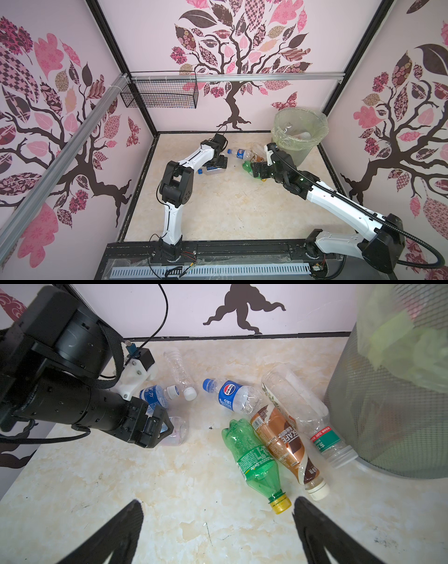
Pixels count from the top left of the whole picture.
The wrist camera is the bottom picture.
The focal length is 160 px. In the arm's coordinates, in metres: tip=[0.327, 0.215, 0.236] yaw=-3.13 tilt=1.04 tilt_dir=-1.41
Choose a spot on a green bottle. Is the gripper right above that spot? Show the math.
Green bottle: at (252, 458)
Spot straight below the gripper: (247, 516)
Offset right in the image ~ 0.022 m
Offset up in the image ~ 0.075 m
Image right, in the arm's axes = (cos(yaw), sin(yaw)) = (cos(-3.13), sin(-3.13)) = (-1.000, -0.012)
Image up, in the arm's axes = (-sin(yaw), cos(yaw)) = (0.012, -1.000)
Move = offset right * image right + offset up * image up = 0.022 * (-1.000, -0.012) + 0.075 * (0.012, -1.000) = (-0.021, -0.075) m
New position = tip + move = (0.327, 0.215) + (-0.021, -0.075) = (0.306, 0.140) m
Distance to move = sqrt((-0.021)**2 + (-0.075)**2) = 0.078 m
Lined up (within 0.02 m)? 0.078 >= 0.02, so no
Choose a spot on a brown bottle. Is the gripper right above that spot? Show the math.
Brown bottle: at (283, 441)
Spot straight below the gripper: (247, 516)
Offset right in the image ~ 0.077 m
Offset up in the image ~ 0.098 m
Image right, in the arm's axes = (cos(yaw), sin(yaw)) = (cos(-3.13), sin(-3.13)) = (-1.000, -0.012)
Image up, in the arm's axes = (-sin(yaw), cos(yaw)) = (0.012, -1.000)
Move = offset right * image right + offset up * image up = 0.077 * (-1.000, -0.012) + 0.098 * (0.012, -1.000) = (-0.076, -0.099) m
New position = tip + move = (0.327, 0.215) + (-0.076, -0.099) = (0.251, 0.116) m
Distance to move = sqrt((-0.076)**2 + (-0.099)**2) = 0.125 m
Lined up (within 0.02 m)? 0.125 >= 0.02, so no
